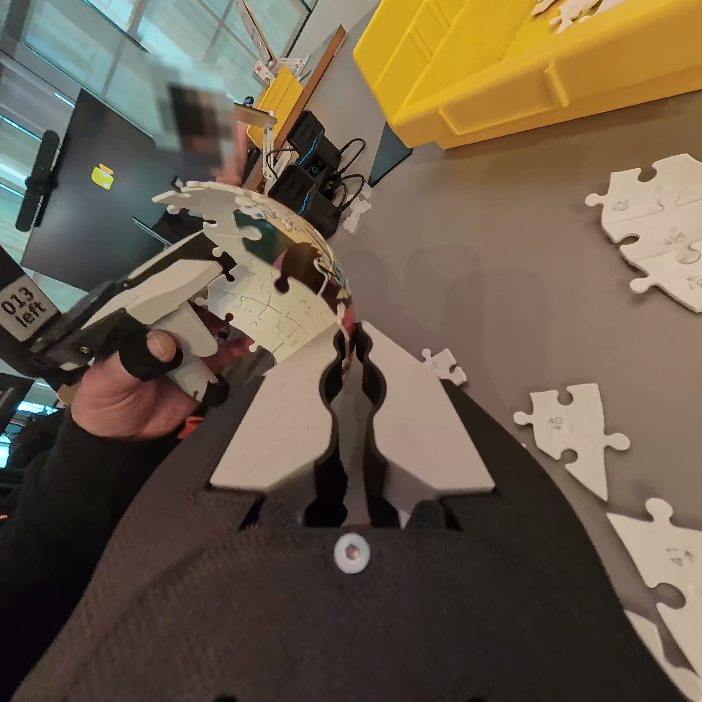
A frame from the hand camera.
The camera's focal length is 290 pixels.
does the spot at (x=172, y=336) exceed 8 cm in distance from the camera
Yes.
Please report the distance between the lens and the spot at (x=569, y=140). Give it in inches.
Around 6.7 in.
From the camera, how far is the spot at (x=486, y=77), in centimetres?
Around 16.4 cm.
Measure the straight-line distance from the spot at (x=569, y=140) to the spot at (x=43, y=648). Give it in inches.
Around 18.9 in.
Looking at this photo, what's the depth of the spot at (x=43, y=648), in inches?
Around 8.2 in.
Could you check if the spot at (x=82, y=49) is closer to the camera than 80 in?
No.
